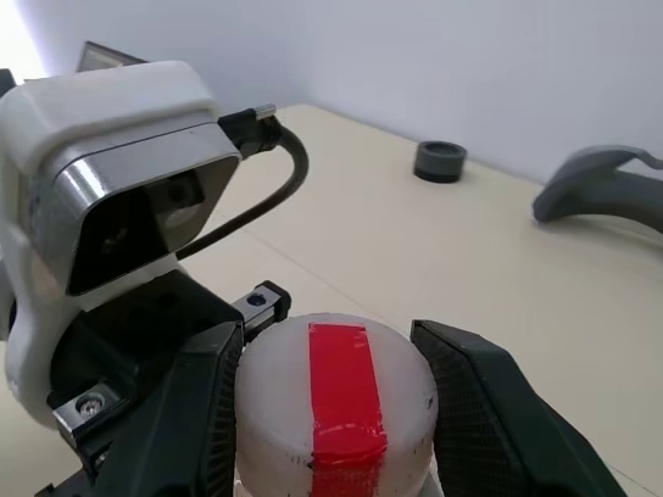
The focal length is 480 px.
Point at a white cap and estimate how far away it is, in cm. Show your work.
Location: (335, 413)
Endpoints: (238, 422), (435, 422)
Size in the image = 435 - 238 = 197 px
Real size: about 3.3 cm
Distance = focal length * real size / size in the image = 480 * 3.3 / 197 = 8.0 cm
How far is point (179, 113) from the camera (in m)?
0.10
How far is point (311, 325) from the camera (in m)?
0.10
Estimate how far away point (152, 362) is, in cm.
12.6
